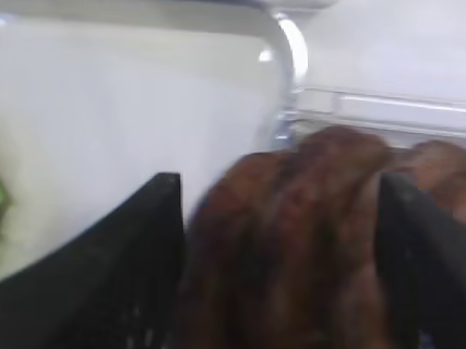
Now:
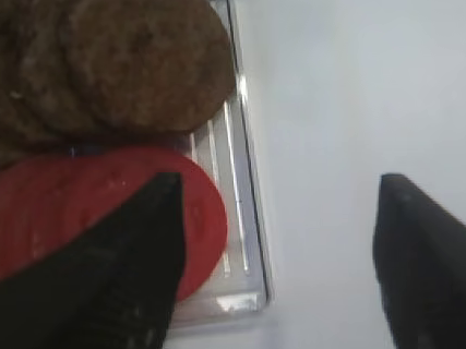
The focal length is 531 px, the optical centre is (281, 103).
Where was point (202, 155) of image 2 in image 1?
out of view
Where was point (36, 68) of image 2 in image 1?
[358, 312]
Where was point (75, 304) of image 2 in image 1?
on the gripper
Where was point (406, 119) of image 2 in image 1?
out of view
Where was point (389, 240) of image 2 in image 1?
on the gripper
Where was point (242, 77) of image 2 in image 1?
out of view
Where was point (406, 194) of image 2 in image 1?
on the gripper
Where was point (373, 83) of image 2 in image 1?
out of view
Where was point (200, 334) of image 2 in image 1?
out of view
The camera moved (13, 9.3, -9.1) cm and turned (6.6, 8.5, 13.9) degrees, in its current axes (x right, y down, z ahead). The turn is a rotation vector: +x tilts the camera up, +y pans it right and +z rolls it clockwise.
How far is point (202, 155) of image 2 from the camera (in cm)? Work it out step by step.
Match in image 1: out of view, so can't triangulate
Estimated depth ≈ 30.1 cm
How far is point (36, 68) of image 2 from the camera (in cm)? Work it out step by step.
Match in image 1: (358, 312)
Lens distortion: small
Without the rotation = (358, 312) rotated by (-6.6, -8.5, -13.9) degrees = (338, 365)
Shift in x = 338 - 36 = 302 px
Pixels from centre = 338 - 281 = 57 px
Depth = (focal length · move right - pixels from centre · move ahead) / shift = (531 · 13 - 57 · (-9.1)) / 302 = (6903 - (-518.7)) / 302 = 7421.7 / 302 = 24.6 cm
